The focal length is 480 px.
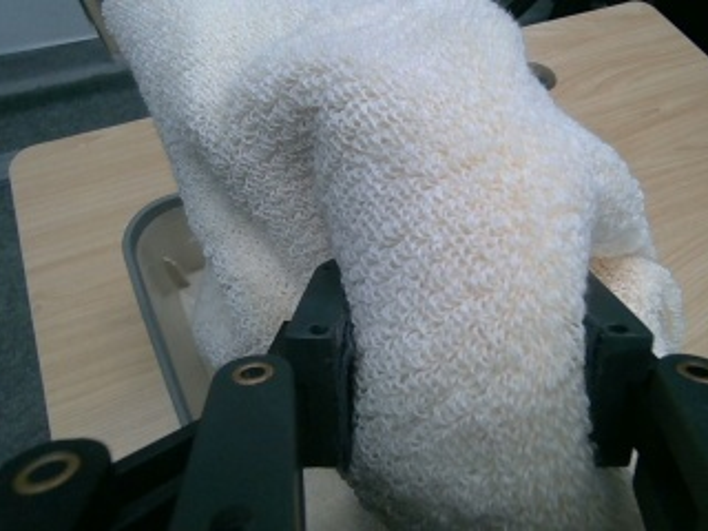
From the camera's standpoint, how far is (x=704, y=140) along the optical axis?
1.670 ft

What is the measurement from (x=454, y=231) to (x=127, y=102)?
144.7cm

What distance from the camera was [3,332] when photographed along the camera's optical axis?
104.7cm

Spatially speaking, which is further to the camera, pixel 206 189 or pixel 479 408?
pixel 206 189

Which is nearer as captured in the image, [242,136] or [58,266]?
[242,136]

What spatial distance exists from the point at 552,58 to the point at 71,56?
1.296 meters

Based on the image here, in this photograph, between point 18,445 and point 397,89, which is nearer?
point 397,89

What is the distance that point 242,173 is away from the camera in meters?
0.100

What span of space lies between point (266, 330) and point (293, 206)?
0.111 ft

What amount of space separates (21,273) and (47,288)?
2.805 feet

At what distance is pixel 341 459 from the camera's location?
0.267 ft

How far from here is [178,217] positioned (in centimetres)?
35.6

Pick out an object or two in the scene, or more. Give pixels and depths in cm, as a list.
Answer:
- cloth (450,253): 7.6 cm

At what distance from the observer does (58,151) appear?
0.475m

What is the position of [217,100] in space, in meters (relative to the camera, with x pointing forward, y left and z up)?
(0.098, 0.027, 0.033)

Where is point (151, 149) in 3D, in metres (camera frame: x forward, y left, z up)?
(0.476, 0.191, 0.111)

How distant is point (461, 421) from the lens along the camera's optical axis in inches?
2.91

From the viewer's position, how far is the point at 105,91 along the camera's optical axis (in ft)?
4.384
